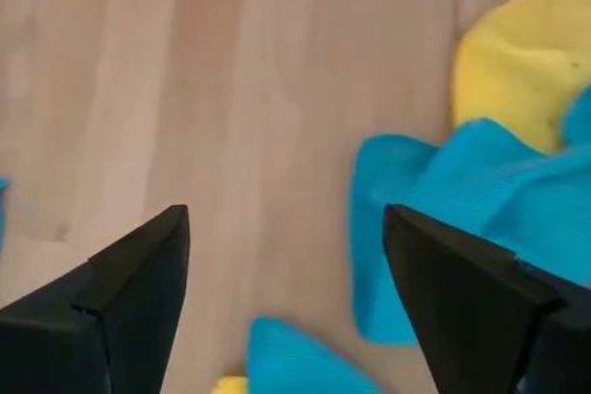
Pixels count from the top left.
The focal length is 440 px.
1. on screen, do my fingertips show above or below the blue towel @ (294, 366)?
Above
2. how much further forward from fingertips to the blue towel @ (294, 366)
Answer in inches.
3.3
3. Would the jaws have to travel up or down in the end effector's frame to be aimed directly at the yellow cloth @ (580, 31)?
up
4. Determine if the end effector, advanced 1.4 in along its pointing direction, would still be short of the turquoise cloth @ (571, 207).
Yes
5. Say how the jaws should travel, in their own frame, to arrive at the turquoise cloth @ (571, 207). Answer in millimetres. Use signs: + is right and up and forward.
147, -38, 91
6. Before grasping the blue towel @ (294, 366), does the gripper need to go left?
No
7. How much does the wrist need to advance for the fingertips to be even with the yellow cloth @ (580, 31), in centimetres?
18.7
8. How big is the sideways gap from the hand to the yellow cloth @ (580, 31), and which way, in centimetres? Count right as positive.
20.1
